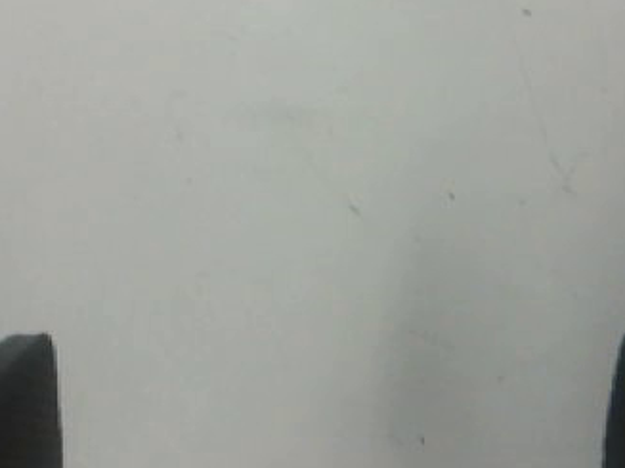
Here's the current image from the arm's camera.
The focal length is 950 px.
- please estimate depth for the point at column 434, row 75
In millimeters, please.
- Roughly 277 millimeters
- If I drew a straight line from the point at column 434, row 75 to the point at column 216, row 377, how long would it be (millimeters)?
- Roughly 107 millimeters
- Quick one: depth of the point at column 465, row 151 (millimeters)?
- Roughly 273 millimeters
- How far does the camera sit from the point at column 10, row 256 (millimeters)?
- Roughly 283 millimeters
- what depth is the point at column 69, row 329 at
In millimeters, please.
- Roughly 279 millimeters
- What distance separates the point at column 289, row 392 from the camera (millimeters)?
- Roughly 269 millimeters
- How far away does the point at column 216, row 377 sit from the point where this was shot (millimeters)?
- Roughly 272 millimeters
